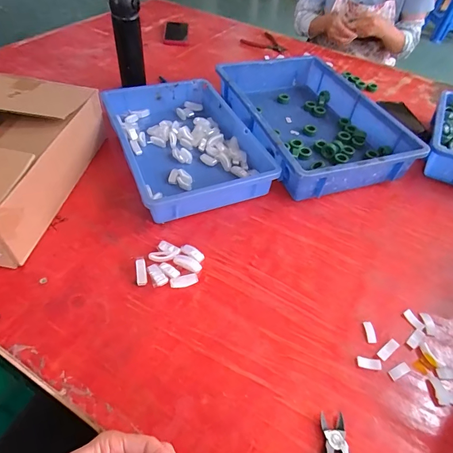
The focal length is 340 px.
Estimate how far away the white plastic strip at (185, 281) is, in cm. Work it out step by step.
Endpoints: (169, 284), (198, 278)
True size ≈ 4.2 cm
Size in pixels = √((198 − 169)² + (284 − 278)²) = 30 px
Depth = focal length × true size / size in pixels = 340 × 4.2 / 30 = 47.6 cm
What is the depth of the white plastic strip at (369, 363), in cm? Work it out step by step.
Endpoints: (356, 361), (382, 366)
True size ≈ 3.3 cm
Size in pixels = √((382 − 356)² + (366 − 361)²) = 26 px
Depth = focal length × true size / size in pixels = 340 × 3.3 / 26 = 43.2 cm
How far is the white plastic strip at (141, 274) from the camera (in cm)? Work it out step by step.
Endpoints: (140, 258), (142, 286)
True size ≈ 4.1 cm
Size in pixels = √((142 − 140)² + (286 − 258)²) = 28 px
Depth = focal length × true size / size in pixels = 340 × 4.1 / 28 = 49.8 cm
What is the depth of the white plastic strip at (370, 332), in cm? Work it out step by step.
Endpoints: (367, 321), (373, 344)
True size ≈ 3.2 cm
Size in pixels = √((373 − 367)² + (344 − 321)²) = 24 px
Depth = focal length × true size / size in pixels = 340 × 3.2 / 24 = 45.3 cm
